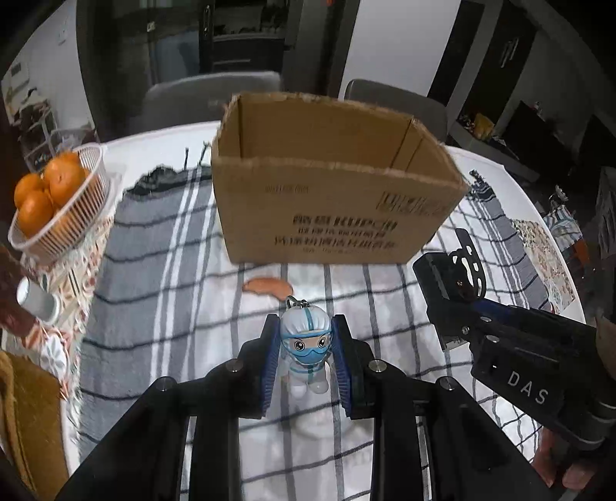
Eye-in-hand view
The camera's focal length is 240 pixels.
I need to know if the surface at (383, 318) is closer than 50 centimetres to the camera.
Yes.
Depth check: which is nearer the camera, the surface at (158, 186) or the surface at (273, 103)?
The surface at (273, 103).
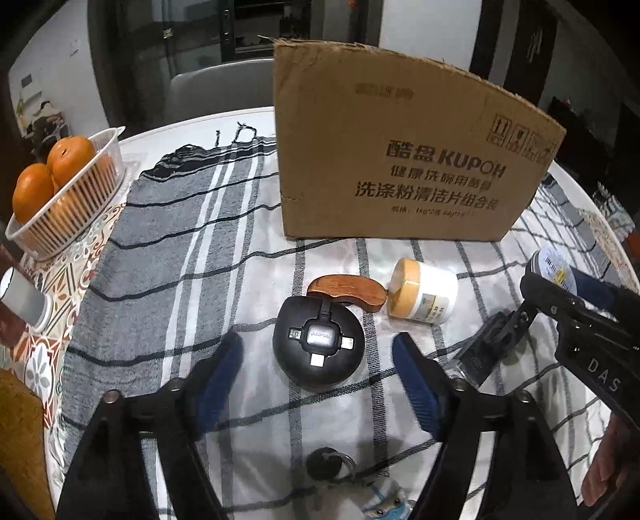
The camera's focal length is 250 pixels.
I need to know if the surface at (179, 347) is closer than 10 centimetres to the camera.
No.
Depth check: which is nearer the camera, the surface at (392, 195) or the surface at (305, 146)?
The surface at (305, 146).
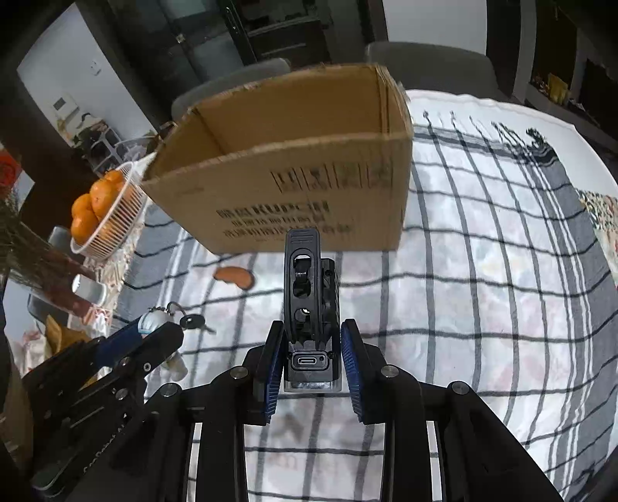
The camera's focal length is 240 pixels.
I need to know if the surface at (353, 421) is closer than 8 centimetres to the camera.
No.
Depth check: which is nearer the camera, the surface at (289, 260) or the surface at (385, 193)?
The surface at (289, 260).
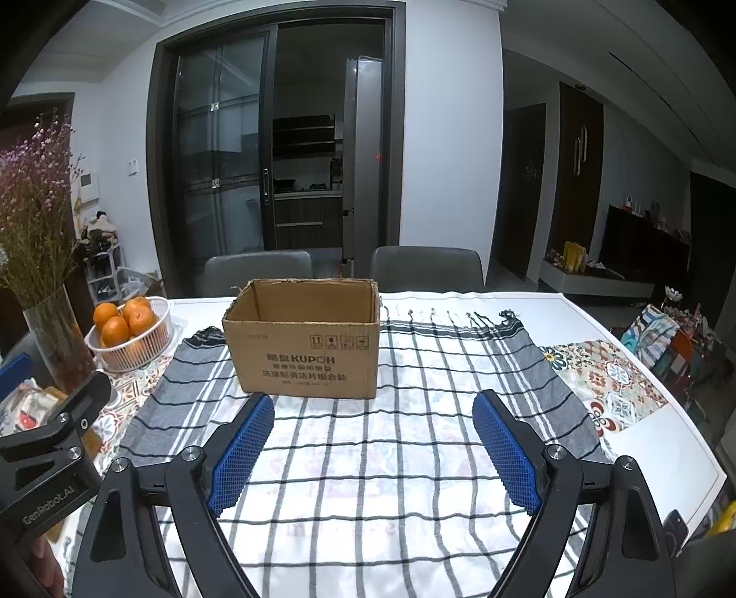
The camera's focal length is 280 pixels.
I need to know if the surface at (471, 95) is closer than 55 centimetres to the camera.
No.
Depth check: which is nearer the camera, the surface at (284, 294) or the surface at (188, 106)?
The surface at (284, 294).
